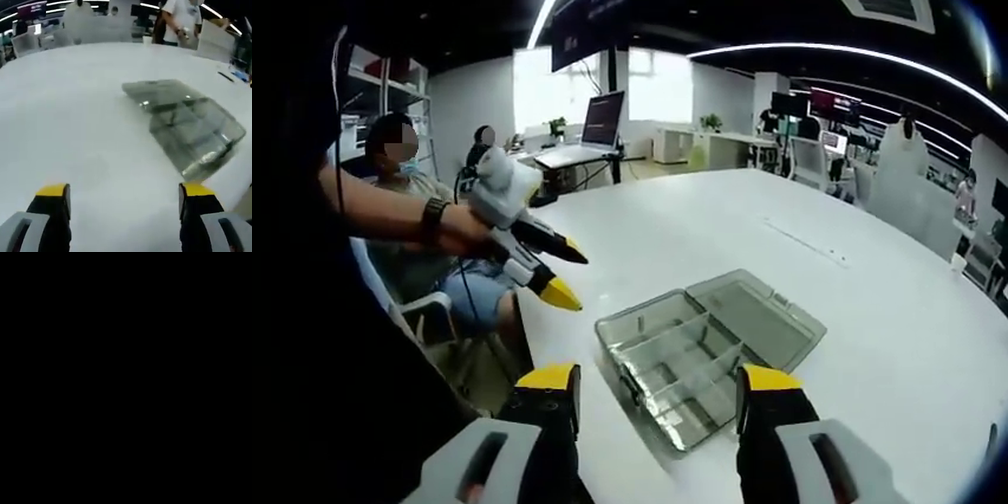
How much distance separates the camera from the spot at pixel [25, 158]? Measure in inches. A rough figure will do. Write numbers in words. Seven inches.
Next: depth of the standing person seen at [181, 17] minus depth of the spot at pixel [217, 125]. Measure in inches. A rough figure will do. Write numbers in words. Thirty-two inches.
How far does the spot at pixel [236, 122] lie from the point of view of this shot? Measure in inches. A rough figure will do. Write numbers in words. Eight inches.
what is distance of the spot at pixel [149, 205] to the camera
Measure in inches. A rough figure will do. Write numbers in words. Six inches.
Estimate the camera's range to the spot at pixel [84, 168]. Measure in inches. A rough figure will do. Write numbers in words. Seven inches.
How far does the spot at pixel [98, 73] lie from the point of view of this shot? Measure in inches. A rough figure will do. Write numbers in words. Sixteen inches.
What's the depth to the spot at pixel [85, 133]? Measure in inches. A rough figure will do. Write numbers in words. Nine inches.
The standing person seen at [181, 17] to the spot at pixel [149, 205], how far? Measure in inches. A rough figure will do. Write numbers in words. Sixty-nine inches.
